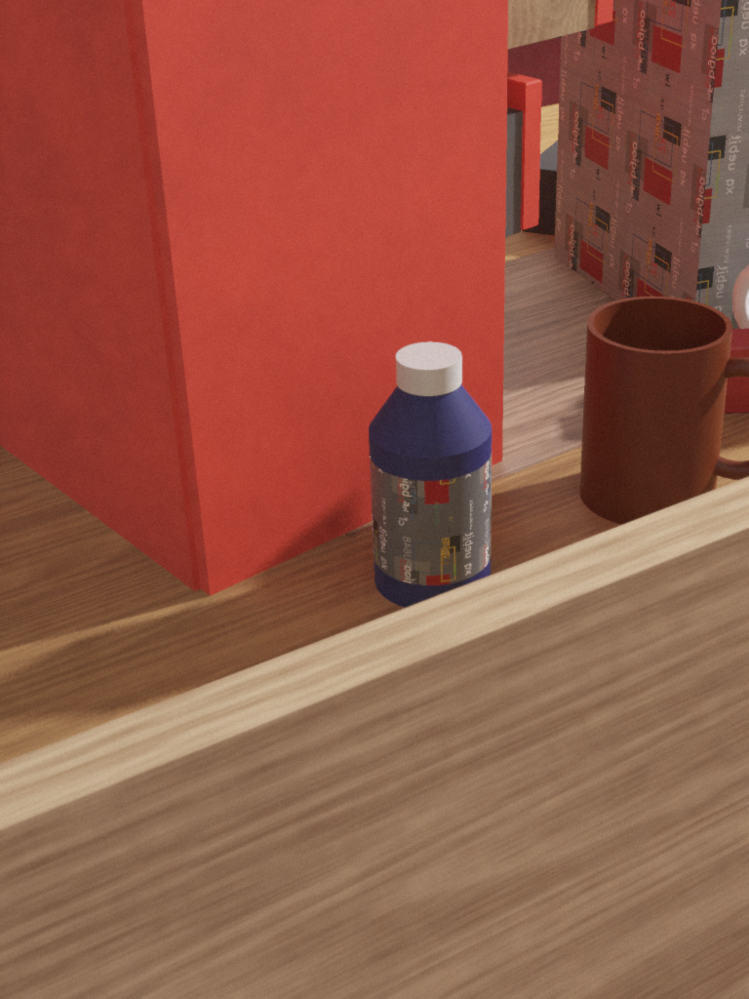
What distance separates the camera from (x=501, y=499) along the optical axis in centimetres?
76.4

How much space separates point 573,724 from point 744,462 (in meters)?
0.39

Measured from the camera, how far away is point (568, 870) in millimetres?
399

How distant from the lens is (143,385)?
0.66 m

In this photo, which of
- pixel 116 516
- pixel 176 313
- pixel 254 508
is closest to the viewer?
pixel 176 313

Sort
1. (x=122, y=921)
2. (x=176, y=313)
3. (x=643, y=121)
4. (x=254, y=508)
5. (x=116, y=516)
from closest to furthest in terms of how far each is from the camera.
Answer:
1. (x=122, y=921)
2. (x=176, y=313)
3. (x=254, y=508)
4. (x=116, y=516)
5. (x=643, y=121)

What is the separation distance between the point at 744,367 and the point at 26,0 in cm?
38.0

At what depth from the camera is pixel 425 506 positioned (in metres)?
0.65

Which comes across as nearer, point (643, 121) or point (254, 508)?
point (254, 508)

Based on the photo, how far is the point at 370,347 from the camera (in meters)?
0.70

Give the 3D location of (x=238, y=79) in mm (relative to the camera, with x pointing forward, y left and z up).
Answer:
(591, 57, 177)

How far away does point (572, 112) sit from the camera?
1.00 metres

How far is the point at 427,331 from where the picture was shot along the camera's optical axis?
72.1 cm

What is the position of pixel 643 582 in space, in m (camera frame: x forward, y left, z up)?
(0.362, -0.069, -0.022)

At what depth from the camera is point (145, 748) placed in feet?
1.01

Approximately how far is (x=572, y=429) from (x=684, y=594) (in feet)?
1.52

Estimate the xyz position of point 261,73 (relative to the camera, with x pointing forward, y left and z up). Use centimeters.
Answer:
(59.8, 4.8, 18.1)

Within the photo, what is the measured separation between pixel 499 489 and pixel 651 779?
0.38 meters

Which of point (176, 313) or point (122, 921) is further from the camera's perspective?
point (176, 313)

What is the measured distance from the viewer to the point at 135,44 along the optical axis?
564 millimetres

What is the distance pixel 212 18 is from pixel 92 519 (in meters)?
0.29

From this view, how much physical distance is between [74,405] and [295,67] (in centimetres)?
22.2
